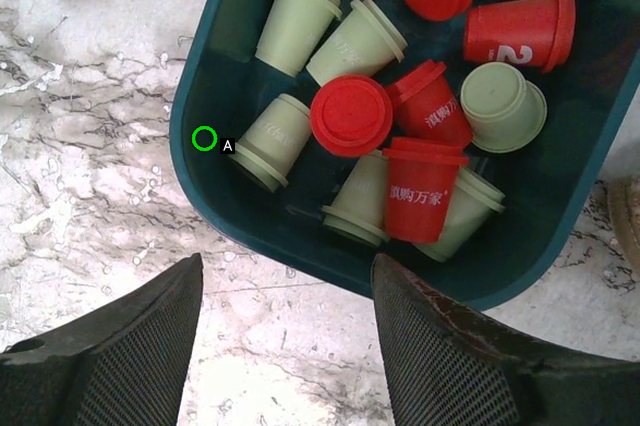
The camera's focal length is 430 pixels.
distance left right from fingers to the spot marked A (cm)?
Close to 3.5 cm to the left.
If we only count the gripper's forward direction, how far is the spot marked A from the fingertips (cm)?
That'd be 7.2 cm.
